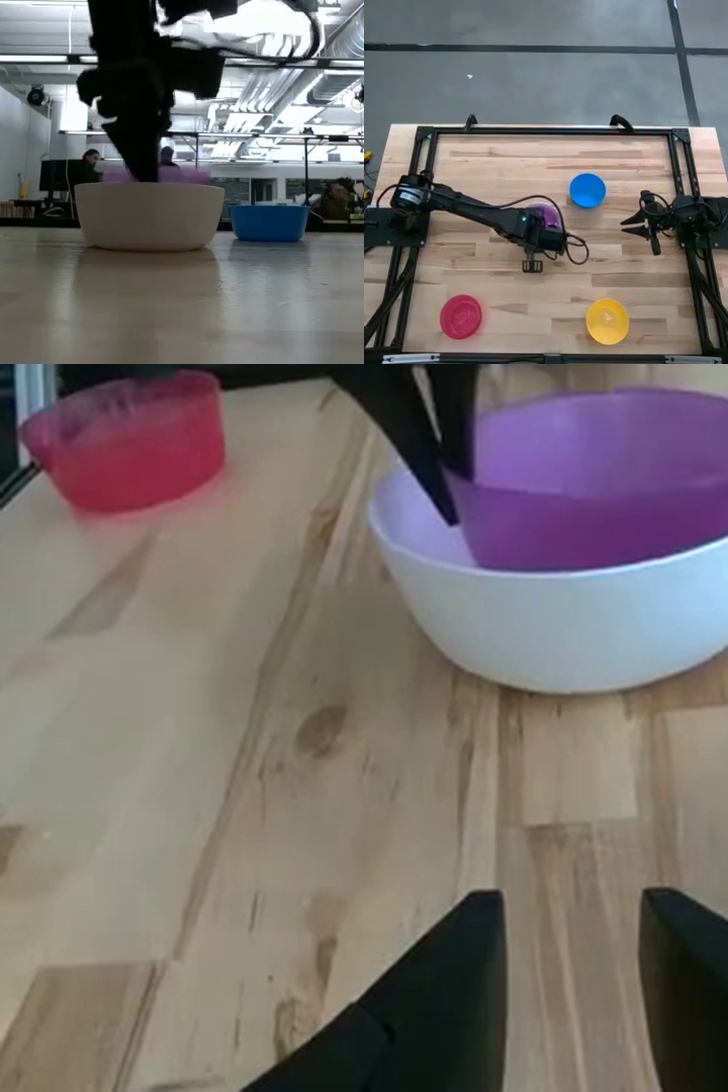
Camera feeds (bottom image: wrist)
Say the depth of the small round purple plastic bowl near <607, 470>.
38.5 cm
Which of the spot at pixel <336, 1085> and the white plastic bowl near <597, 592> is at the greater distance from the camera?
The white plastic bowl near <597, 592>
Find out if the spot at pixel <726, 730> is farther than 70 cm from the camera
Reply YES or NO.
NO
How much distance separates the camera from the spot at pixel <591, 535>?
29.4 cm
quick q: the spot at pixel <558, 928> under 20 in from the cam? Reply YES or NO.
YES
